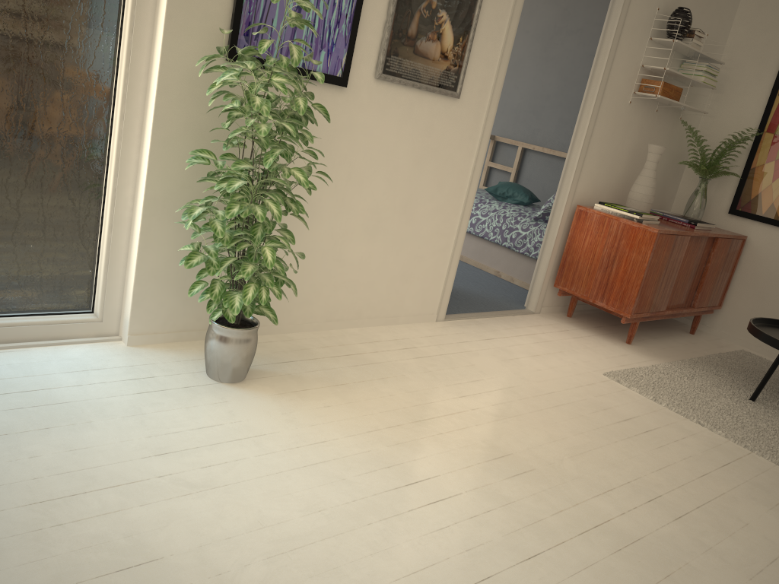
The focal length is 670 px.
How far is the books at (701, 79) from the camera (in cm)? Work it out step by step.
Edges: (682, 70), (716, 84)
Actual size ≈ 24.0 cm
Apparent size = sqrt((716 - 682)^2 + (84 - 70)^2) = 37 px
Distance = focal length * actual size / apparent size = 670 * 24.0 / 37 = 434.6 cm
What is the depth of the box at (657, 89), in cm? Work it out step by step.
Edges: (639, 84), (681, 93)
Actual size ≈ 27.0 cm
Apparent size = sqrt((681 - 639)^2 + (93 - 84)^2) = 43 px
Distance = focal length * actual size / apparent size = 670 * 27.0 / 43 = 420.7 cm
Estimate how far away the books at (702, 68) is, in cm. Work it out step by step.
Edges: (682, 63), (719, 71)
Actual size ≈ 24.9 cm
Apparent size = sqrt((719 - 682)^2 + (71 - 63)^2) = 38 px
Distance = focal length * actual size / apparent size = 670 * 24.9 / 38 = 439.0 cm
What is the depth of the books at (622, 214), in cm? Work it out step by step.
Edges: (593, 207), (658, 222)
Actual size ≈ 40.1 cm
Apparent size = sqrt((658 - 593)^2 + (222 - 207)^2) = 67 px
Distance = focal length * actual size / apparent size = 670 * 40.1 / 67 = 401.0 cm
